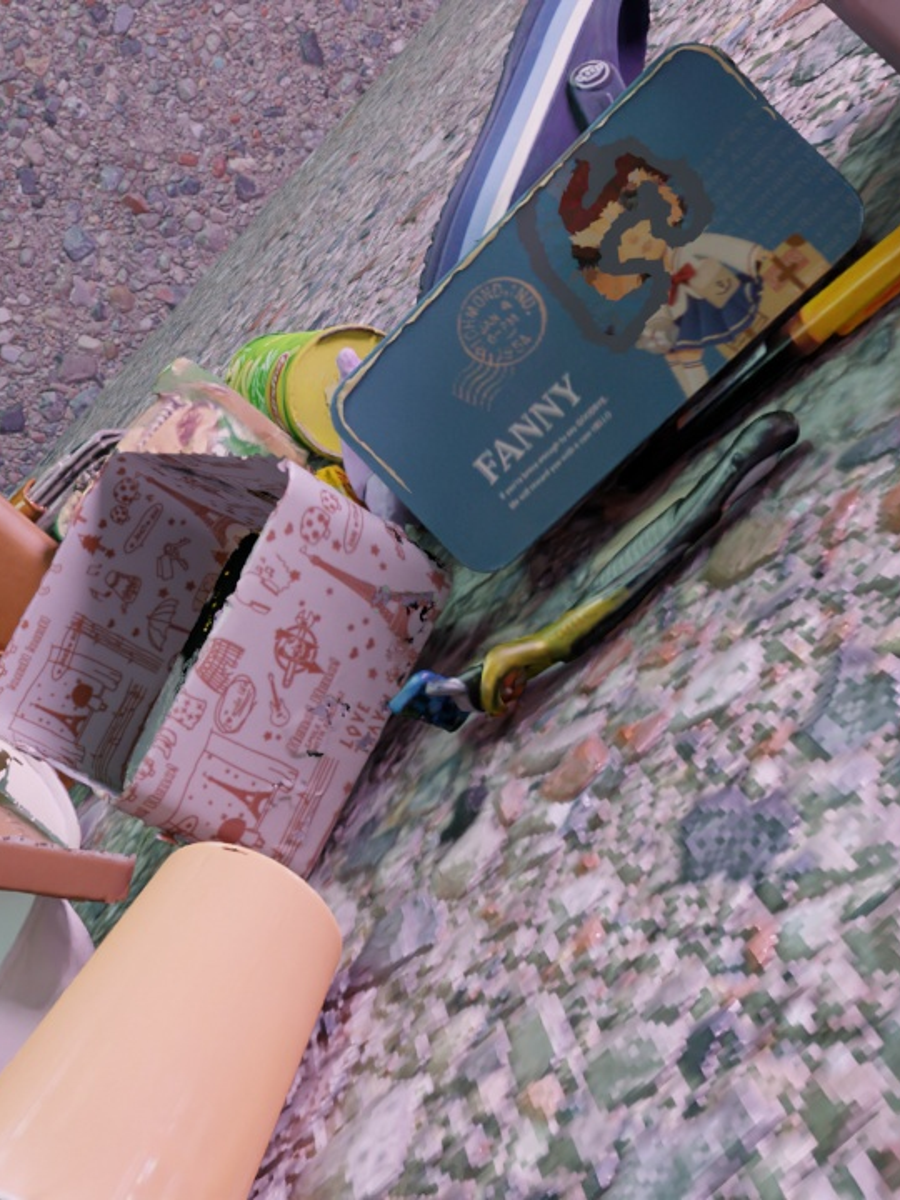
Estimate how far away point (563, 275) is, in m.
0.48
